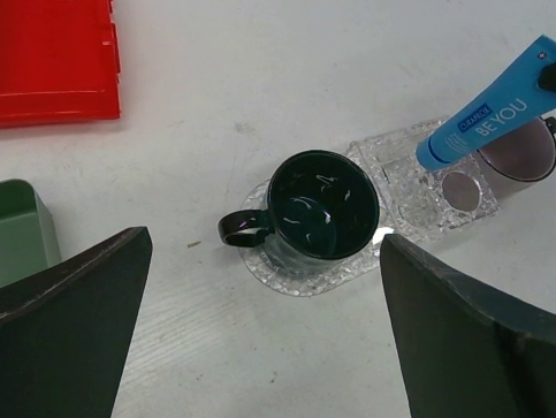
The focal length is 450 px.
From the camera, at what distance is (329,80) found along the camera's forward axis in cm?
49.7

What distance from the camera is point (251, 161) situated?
0.44m

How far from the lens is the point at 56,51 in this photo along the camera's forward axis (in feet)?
1.43

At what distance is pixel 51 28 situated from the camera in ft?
1.46

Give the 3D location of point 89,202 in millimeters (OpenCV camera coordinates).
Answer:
(-165, -6, 394)

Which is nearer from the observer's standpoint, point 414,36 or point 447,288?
point 447,288

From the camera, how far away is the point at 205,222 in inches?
16.14

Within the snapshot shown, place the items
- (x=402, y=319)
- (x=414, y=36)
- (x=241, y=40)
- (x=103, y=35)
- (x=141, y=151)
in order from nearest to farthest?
(x=402, y=319), (x=103, y=35), (x=141, y=151), (x=241, y=40), (x=414, y=36)

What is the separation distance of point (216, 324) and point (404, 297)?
283 millimetres

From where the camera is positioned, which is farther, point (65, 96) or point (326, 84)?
point (326, 84)

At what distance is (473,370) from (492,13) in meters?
0.65

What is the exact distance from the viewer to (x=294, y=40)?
506 millimetres

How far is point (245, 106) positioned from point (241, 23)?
0.11 metres

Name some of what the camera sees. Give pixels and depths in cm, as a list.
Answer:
- greyish mug [517, 150]: 44.7 cm

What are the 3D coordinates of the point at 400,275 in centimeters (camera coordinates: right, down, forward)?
(3.4, 1.8, 12.6)

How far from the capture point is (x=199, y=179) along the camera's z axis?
0.42 metres

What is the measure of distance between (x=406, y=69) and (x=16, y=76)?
16.33 inches

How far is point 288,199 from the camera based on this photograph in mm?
411
